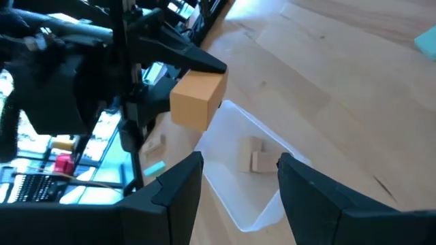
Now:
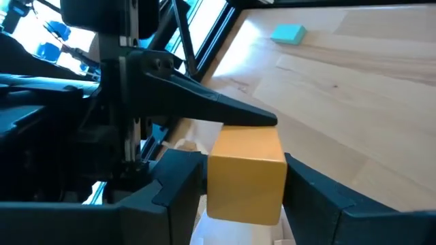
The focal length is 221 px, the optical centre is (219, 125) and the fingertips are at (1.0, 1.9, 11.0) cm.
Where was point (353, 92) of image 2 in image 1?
[335, 43]
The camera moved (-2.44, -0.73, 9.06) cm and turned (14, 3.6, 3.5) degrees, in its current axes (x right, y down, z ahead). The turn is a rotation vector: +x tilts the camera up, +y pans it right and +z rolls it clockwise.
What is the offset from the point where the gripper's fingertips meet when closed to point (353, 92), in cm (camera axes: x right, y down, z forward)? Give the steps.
In image 1: (335, 43)
Lens distortion: small
Without the rotation = (335, 43) rotated by (-14, -3.6, -3.5) degrees = (308, 96)
Parallax in x = 308 − 353 = -45 px
Pixels from centre = 308 − 219 = 89 px
Depth = (focal length × move right − pixels from centre × move ahead) ÷ parallax = (221 × (-2.44) − 89 × 9.06) ÷ (-45) = (-539.24 − 806.34) ÷ (-45) = -1345.58 ÷ (-45) = 29.9 cm
Right of the camera = (x − centre x) × depth ÷ focal length = (353 − 219) × 29.9 ÷ 221 = 18.1 cm
Down from the camera = (y − centre y) × depth ÷ focal length = (92 − 125) × 29.9 ÷ 221 = -4.5 cm
From the fingertips = (right, down, depth) − fingertips = (18.1, -4.5, 29.9) − (1.0, 1.9, 11.0) = (17.1, -6.4, 18.9) cm
If I closed now, would that point be between the fingertips? no
